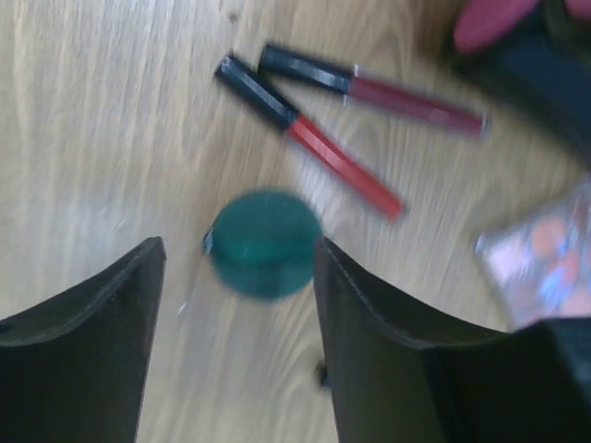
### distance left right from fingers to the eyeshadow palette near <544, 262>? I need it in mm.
Right by 147 millimetres.

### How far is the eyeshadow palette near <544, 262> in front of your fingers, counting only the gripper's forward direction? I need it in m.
Approx. 0.025 metres.

